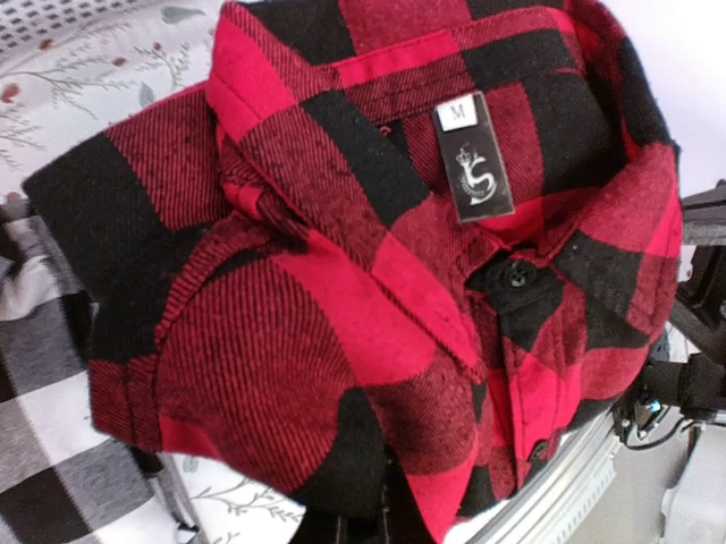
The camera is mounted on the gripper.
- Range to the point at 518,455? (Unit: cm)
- Around 12.2 centimeters.
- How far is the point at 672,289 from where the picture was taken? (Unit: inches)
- I'd say 4.2 inches.
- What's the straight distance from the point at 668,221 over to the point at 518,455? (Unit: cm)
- Roughly 9.7 centimeters in a straight line.
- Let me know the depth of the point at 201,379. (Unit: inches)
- Roughly 2.4 inches.
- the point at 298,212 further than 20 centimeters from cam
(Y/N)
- N
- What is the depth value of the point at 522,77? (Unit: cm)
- It's roughly 9.7 centimeters from the lens.
